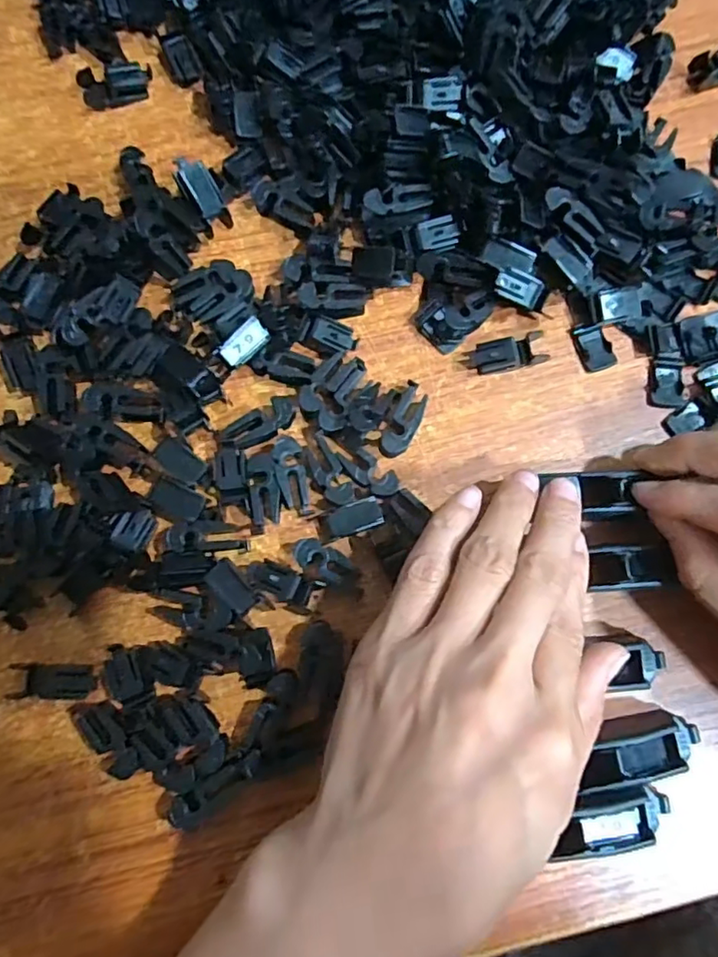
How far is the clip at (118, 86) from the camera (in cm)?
24.9
